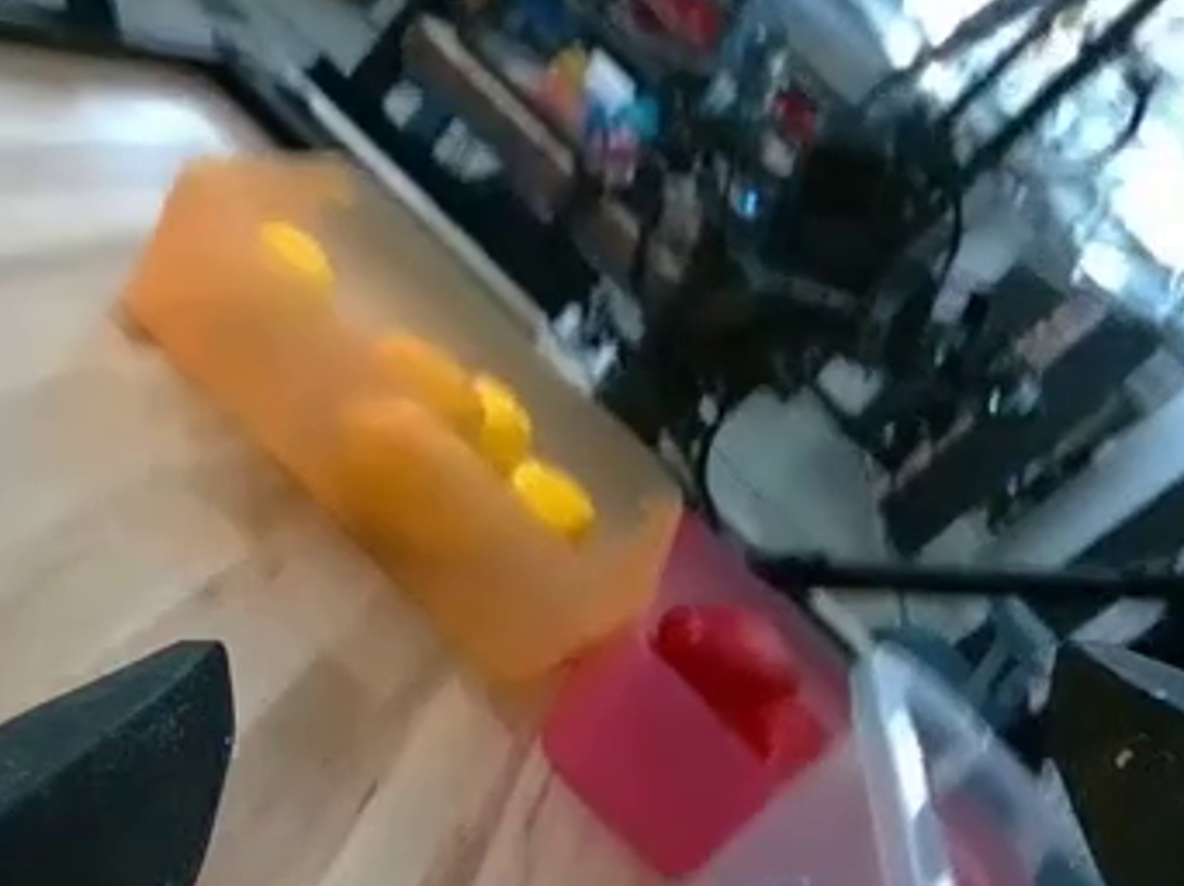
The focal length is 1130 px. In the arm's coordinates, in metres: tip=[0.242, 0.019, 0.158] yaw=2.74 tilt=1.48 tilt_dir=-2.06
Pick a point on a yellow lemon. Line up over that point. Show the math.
Yellow lemon: pixel (510, 430)
Spot straight below the gripper: below the picture
Error right in the picture ≈ 0.077 m
Error up in the picture ≈ 0.416 m
Picture right, in the arm's axes = (cos(yaw), sin(yaw)) = (cos(2.74), sin(2.74)) = (-0.920, 0.391)
Picture up, in the arm's axes = (-sin(yaw), cos(yaw)) = (-0.391, -0.920)
Move = error right · picture right + error up · picture up = 0.077 · (-0.920, 0.391) + 0.416 · (-0.391, -0.920) = (-0.233, -0.353) m
Target = tip + move = (0.242, 0.019) + (-0.233, -0.353) = (0.009, -0.334) m
Distance to move = √((-0.233)² + (-0.353)²) = 0.423 m
Already lined up (within 0.02 m)? 0.423 ≥ 0.02, so no
